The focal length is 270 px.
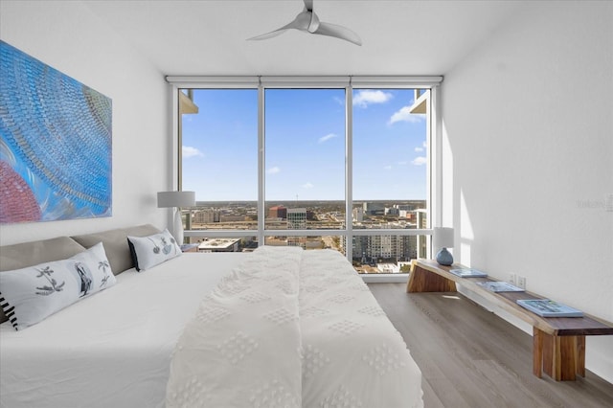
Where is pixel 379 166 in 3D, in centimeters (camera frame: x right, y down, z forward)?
(108, -56, 401)

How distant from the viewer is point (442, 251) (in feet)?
10.6

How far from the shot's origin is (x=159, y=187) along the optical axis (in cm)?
365

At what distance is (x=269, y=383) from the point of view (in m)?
0.96

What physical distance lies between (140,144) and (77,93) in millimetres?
1000

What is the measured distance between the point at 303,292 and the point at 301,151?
2715 millimetres

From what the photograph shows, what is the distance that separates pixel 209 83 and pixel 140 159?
4.75 feet

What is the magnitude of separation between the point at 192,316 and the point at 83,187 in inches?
69.5

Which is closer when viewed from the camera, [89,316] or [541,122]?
[89,316]

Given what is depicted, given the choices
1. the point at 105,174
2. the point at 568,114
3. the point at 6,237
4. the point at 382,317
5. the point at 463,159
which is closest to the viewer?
the point at 382,317

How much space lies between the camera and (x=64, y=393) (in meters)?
1.01

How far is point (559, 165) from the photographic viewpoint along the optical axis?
209cm

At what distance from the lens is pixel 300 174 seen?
3990 mm

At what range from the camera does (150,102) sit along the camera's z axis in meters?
3.43

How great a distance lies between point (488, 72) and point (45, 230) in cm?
421

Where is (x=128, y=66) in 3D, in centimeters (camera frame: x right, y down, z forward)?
(-194, -150, 297)

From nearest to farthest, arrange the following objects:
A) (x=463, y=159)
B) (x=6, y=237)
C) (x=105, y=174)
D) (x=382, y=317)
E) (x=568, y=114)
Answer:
(x=382, y=317), (x=6, y=237), (x=568, y=114), (x=105, y=174), (x=463, y=159)

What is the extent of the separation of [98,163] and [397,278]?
3784 millimetres

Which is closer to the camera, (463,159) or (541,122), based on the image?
(541,122)

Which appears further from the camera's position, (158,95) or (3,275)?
(158,95)

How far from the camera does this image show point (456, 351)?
2.08 metres

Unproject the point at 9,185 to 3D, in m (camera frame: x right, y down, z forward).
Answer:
(-1.82, -0.11, 1.67)

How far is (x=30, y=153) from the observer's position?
180 cm
